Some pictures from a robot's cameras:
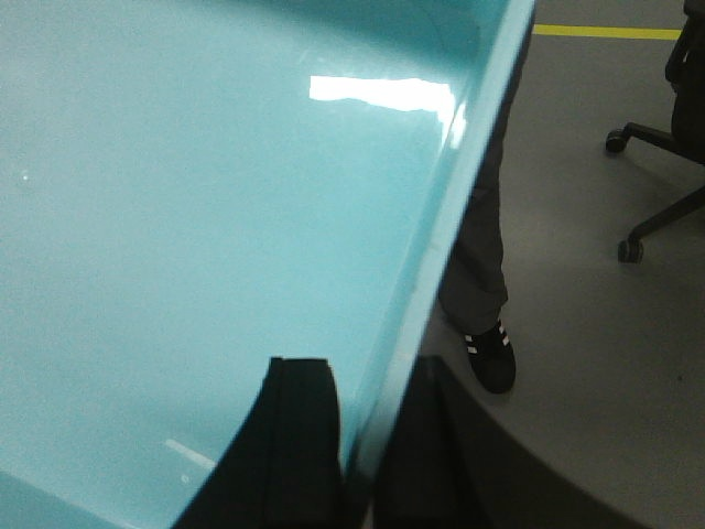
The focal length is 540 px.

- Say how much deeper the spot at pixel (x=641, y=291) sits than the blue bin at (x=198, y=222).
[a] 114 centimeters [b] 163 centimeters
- a
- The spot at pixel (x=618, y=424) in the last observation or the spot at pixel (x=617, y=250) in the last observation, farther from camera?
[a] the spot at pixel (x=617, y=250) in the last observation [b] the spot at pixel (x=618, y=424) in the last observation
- a
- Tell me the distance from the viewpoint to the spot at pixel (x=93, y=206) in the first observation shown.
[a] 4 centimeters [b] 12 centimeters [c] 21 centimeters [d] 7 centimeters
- c
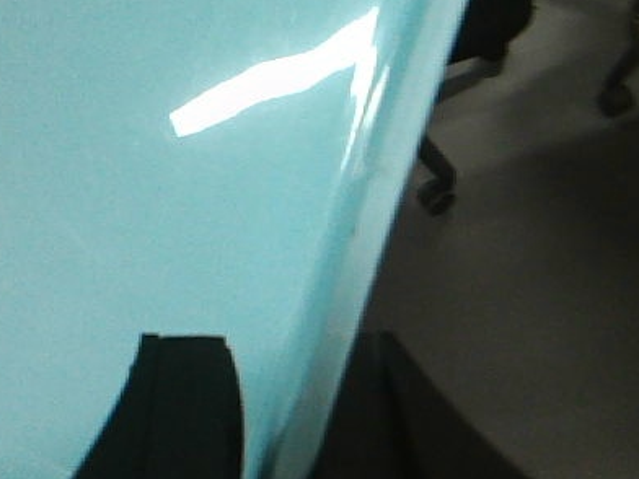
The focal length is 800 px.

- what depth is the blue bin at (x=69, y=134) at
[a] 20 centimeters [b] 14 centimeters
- a
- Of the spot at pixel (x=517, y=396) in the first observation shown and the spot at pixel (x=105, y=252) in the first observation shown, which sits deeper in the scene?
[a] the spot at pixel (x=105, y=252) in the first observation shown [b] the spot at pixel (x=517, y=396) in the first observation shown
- b
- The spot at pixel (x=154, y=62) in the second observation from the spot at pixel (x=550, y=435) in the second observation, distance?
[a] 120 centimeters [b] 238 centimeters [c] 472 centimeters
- a
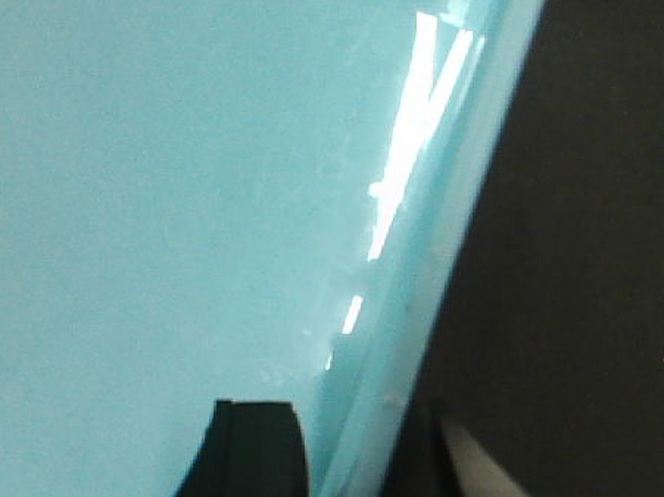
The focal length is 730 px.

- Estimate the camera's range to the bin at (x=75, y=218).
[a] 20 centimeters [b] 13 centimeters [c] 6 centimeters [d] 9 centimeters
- a
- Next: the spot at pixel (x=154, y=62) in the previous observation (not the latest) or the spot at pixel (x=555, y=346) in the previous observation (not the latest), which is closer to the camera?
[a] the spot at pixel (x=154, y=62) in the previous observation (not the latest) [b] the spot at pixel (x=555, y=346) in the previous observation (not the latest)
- a
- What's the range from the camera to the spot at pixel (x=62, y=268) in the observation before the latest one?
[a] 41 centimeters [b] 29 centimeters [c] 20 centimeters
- c
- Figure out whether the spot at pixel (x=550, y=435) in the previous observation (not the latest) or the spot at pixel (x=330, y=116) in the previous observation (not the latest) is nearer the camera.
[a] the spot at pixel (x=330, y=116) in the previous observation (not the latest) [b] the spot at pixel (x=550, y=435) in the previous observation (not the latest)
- a
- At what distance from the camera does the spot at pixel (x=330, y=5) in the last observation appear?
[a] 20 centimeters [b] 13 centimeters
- a
